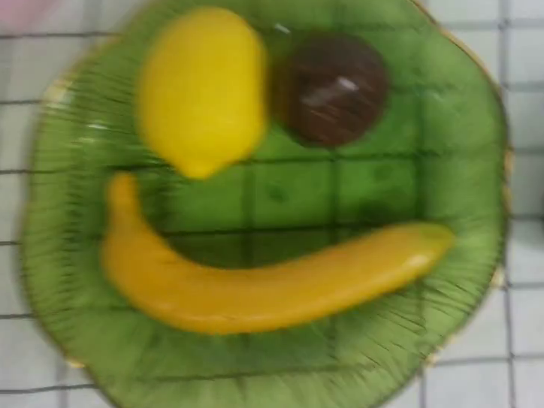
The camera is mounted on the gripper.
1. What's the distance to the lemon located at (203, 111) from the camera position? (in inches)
I'd say 12.2in.
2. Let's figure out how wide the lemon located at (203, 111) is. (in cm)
That'd be about 6.0cm.
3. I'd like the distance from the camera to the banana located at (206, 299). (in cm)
The depth is 32.1cm.
